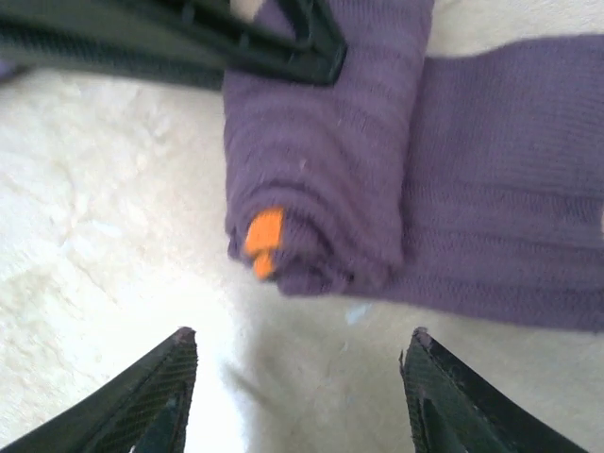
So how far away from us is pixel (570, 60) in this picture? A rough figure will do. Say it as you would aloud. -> eleven centimetres
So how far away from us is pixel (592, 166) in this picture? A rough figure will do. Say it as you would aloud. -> ten centimetres
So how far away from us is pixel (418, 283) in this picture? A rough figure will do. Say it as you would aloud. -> eleven centimetres
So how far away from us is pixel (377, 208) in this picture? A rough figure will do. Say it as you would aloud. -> ten centimetres
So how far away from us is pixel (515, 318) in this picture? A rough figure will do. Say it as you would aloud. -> ten centimetres
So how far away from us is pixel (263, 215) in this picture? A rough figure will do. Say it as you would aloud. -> eight centimetres
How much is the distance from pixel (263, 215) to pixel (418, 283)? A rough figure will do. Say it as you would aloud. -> five centimetres
